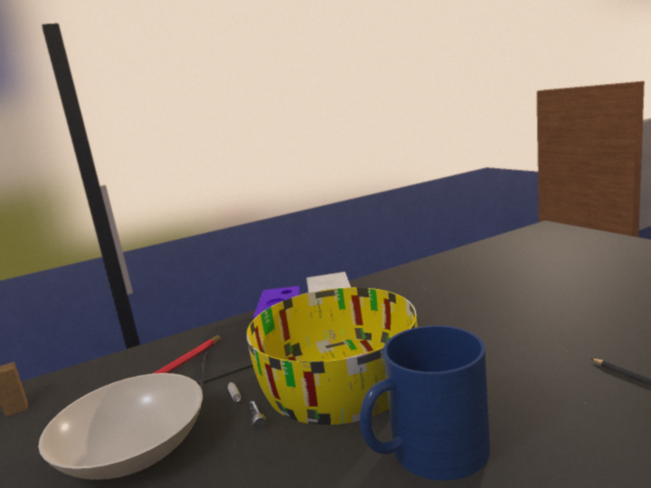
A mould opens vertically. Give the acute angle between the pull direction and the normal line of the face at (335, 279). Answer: 0 deg
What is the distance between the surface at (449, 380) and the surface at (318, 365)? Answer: 14.6 cm
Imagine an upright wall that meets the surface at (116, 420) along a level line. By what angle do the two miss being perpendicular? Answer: 35 deg
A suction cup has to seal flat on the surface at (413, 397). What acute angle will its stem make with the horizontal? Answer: 0 deg
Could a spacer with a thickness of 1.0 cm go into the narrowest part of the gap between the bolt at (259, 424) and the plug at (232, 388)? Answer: yep
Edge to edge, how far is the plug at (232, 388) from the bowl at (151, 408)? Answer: 5.0 cm
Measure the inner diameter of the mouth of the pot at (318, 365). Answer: 20.0 cm
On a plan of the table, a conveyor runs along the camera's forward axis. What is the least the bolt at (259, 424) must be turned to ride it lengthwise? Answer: 17 deg
